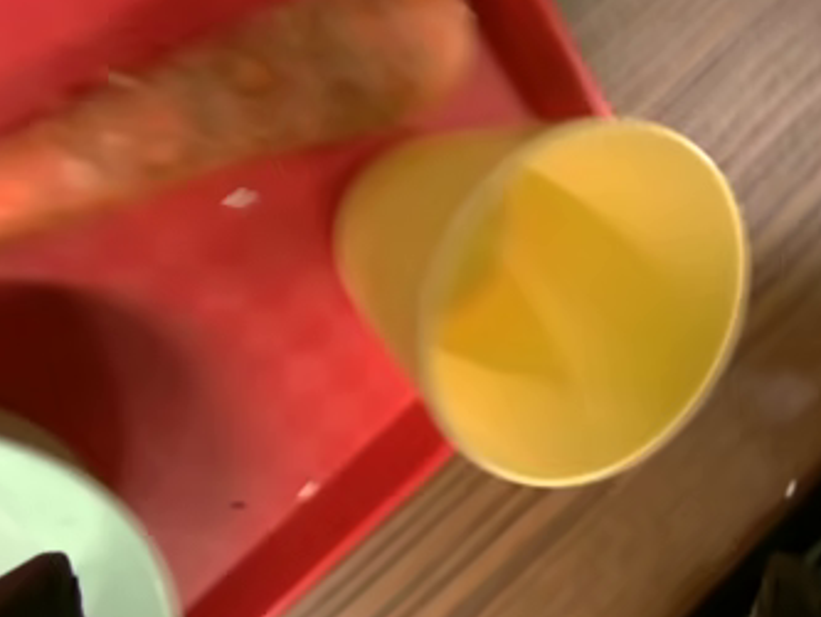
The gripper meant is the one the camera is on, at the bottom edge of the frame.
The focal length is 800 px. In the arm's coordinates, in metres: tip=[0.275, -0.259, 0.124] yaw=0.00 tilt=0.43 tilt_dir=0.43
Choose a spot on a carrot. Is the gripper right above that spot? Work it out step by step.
Carrot: pixel (343, 60)
Spot straight below the gripper: (229, 305)
Gap right in the picture ≈ 0.022 m
Gap up in the picture ≈ 0.062 m
Picture right, in the arm's axes = (cos(yaw), sin(yaw)) = (cos(0.00), sin(0.00)) = (1.000, 0.000)
Picture up, in the arm's axes = (-sin(yaw), cos(yaw)) = (0.000, 1.000)
Move = gap right × picture right + gap up × picture up = 0.022 × (1.000, 0.000) + 0.062 × (0.000, 1.000) = (0.022, 0.062) m
New position = tip + move = (0.275, -0.259) + (0.022, 0.062) = (0.297, -0.197) m
Length of the move = √(0.022² + 0.062²) = 0.066 m
Lined up (within 0.02 m)? 0.066 ≥ 0.02, so no
